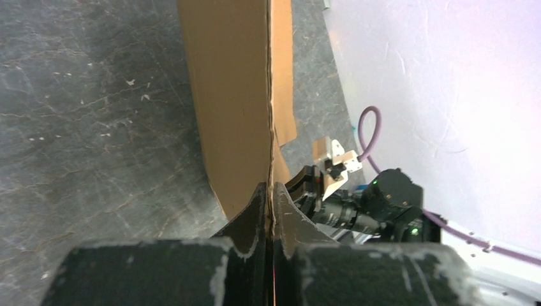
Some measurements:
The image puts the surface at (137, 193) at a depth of 33.2 cm.
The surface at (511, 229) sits 63.7 cm from the camera.
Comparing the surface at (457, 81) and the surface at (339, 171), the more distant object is the surface at (457, 81).
